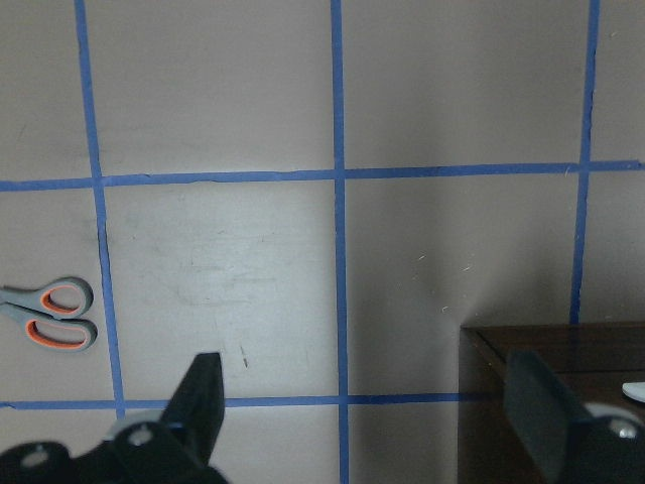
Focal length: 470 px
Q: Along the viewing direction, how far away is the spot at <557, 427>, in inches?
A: 4.1 in.
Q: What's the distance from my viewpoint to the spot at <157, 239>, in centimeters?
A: 46.5 cm.
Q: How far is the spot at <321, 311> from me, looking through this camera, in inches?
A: 18.5 in.
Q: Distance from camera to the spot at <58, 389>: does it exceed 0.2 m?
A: Yep.
